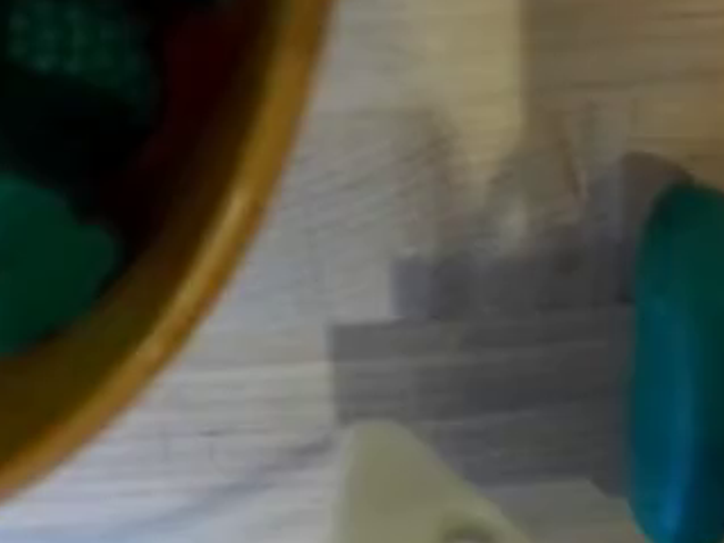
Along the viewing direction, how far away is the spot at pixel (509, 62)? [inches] About 6.0 inches
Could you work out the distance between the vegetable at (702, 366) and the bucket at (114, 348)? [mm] About 108 millimeters
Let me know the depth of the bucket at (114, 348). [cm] About 7.2 centimeters
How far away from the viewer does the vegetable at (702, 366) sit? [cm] About 14.2 centimeters
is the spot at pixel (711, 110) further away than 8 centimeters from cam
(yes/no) Yes
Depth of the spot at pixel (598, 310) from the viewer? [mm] About 177 millimeters
